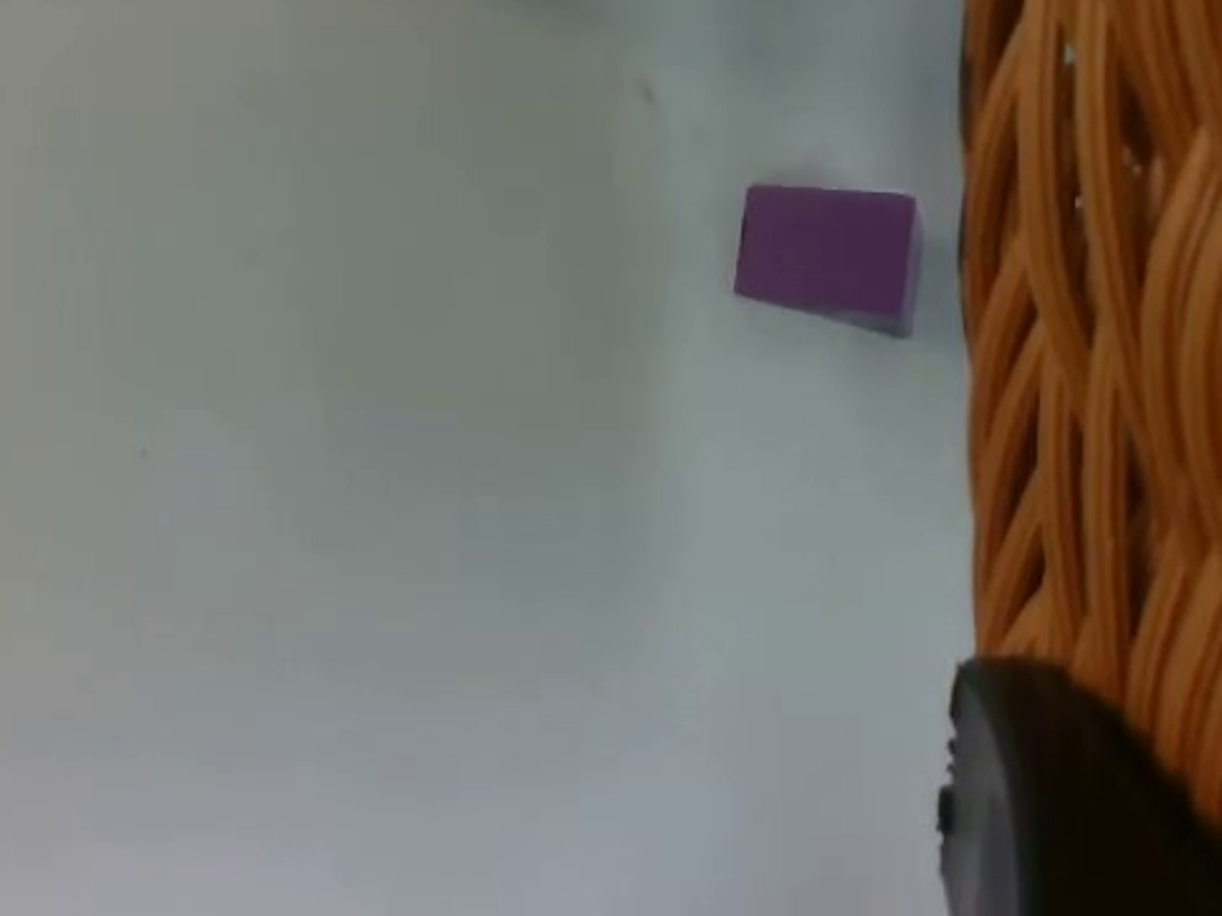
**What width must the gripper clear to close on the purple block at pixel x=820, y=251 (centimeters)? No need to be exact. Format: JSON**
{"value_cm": 3}

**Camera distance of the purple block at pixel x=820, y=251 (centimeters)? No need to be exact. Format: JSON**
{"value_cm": 40}

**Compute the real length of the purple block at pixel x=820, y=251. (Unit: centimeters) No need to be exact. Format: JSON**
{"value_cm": 5}

